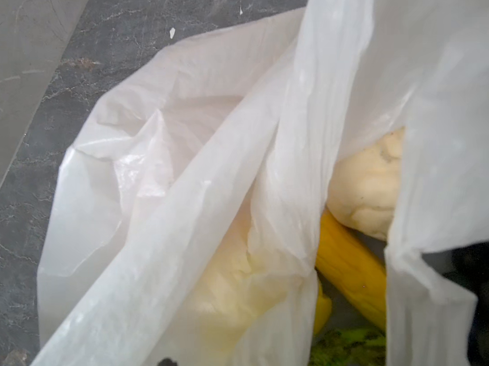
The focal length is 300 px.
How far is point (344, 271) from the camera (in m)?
0.16
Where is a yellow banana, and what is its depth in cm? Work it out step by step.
Pixel: (352, 268)
Edge pixels: (336, 288), (372, 252)
Size in the image = √((372 − 336)² + (288 − 252)²) = 51 px
Real size ≈ 2.6 cm
Distance from the camera = focal length × real size ÷ size in the image = 300 × 2.6 ÷ 51 = 15.3 cm
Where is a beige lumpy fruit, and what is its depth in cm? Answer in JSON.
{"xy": [365, 185], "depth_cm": 14.5}
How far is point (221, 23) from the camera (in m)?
0.26
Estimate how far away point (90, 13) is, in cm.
33.9
